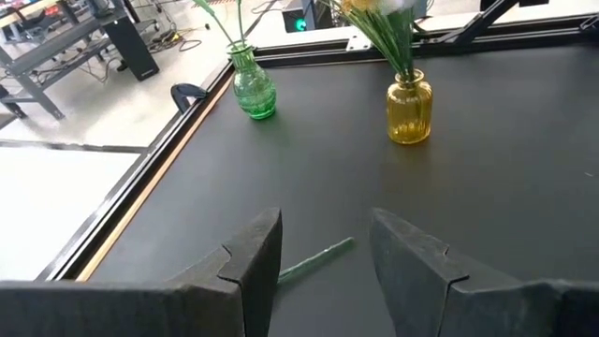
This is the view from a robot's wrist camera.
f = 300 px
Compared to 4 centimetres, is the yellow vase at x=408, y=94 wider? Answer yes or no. yes
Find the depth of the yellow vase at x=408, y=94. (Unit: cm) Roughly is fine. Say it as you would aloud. forty-one centimetres
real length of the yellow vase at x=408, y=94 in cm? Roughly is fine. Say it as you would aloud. nine centimetres
